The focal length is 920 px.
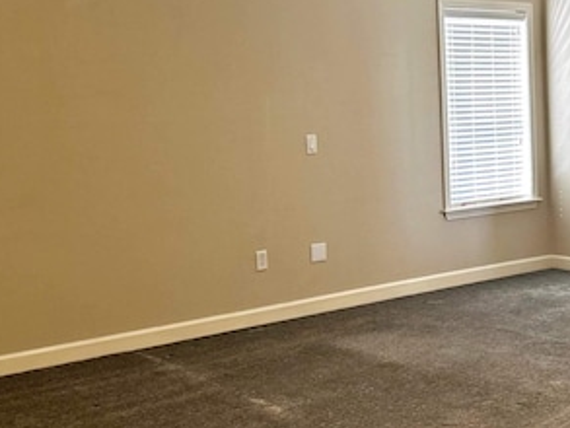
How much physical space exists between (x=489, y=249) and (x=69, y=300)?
10.1 feet

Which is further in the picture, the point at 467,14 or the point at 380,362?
the point at 467,14

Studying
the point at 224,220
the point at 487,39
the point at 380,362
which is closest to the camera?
the point at 380,362

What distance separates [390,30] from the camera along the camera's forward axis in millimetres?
6074

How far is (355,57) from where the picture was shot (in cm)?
594

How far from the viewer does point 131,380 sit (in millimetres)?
4648

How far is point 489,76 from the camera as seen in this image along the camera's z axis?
6.61 metres

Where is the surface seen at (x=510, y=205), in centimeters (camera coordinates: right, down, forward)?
(168, -6, 671)

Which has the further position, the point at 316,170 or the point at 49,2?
the point at 316,170

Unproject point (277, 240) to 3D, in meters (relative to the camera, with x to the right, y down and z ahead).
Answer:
(-0.04, 0.16, 5.71)

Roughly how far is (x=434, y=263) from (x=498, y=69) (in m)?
1.55

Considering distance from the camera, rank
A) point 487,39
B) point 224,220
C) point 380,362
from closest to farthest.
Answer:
point 380,362
point 224,220
point 487,39

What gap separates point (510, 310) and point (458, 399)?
1737 millimetres

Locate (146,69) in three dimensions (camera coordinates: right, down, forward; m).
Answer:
(-0.77, -0.81, 5.20)

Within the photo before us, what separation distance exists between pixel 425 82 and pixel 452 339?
202 cm

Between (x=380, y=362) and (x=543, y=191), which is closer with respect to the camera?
(x=380, y=362)

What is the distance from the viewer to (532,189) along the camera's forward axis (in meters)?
6.87

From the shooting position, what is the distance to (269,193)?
566 cm

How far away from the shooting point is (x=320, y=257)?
589 cm

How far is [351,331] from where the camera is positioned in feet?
17.6

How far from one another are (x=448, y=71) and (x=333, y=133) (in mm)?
1089

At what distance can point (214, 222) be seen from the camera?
216 inches

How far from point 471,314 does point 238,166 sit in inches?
66.3
